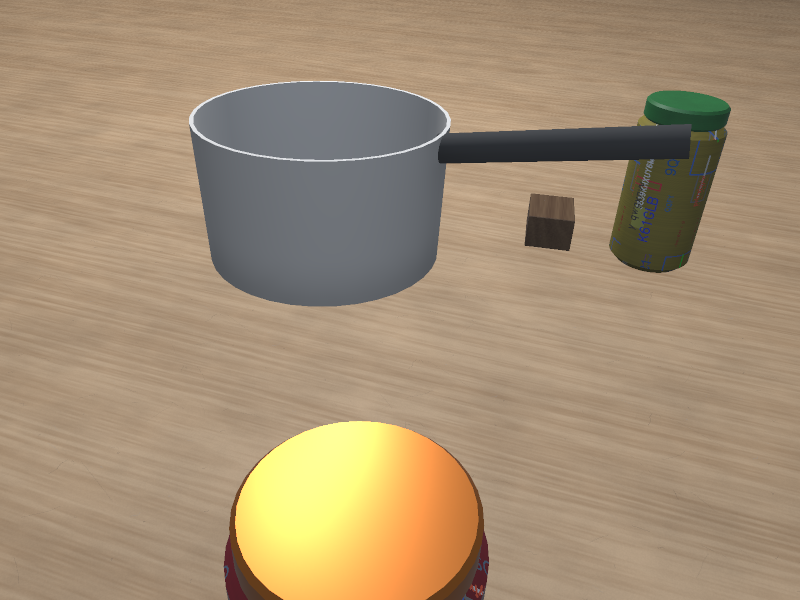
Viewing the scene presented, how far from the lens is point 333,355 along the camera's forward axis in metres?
0.444

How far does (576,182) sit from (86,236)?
0.492 metres

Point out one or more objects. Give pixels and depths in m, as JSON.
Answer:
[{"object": "pot", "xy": [358, 202], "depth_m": 0.451}]

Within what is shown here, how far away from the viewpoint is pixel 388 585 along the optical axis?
0.617ft

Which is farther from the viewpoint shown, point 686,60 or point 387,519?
point 686,60

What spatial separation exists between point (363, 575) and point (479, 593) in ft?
0.137

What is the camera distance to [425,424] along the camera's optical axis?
0.391 meters

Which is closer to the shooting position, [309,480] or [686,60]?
[309,480]

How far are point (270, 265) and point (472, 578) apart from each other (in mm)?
320

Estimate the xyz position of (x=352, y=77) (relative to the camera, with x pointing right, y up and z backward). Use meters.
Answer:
(-0.076, 0.356, -1.054)

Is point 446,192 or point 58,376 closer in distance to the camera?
point 58,376

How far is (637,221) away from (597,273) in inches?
2.06

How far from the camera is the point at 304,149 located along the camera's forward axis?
2.040 feet

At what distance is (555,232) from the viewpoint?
1.886 feet

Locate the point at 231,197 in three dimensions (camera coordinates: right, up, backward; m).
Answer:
(-0.118, 0.072, -0.463)

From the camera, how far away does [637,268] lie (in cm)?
55.6

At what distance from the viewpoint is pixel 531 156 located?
1.508 feet

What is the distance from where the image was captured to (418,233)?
0.500 meters
